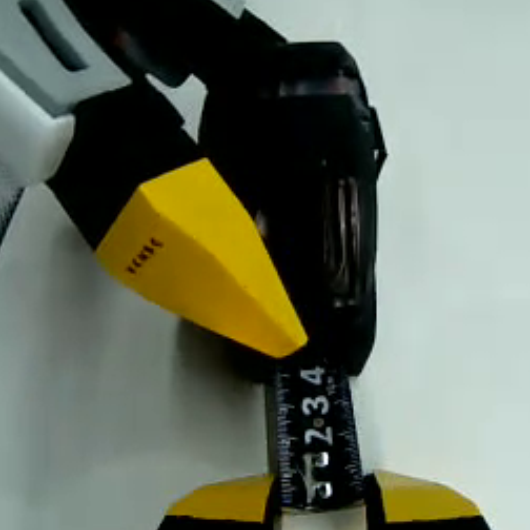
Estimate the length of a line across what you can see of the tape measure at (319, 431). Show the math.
Actual size ≈ 2.2 cm
Edge pixels: (272, 439), (354, 427)
Size in pixels = √((354 - 272)² + (439 - 427)²) = 83 px
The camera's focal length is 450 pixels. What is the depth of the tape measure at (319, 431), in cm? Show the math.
Distance from the camera = focal length × actual size / size in pixels = 450 × 2.2 / 83 = 11.9 cm
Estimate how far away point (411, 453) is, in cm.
12.9
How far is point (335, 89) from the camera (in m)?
0.107
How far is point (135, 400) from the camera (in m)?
0.146
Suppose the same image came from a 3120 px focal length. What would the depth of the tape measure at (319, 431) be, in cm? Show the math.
Distance from the camera = focal length × actual size / size in pixels = 3120 × 2.2 / 83 = 82.7 cm
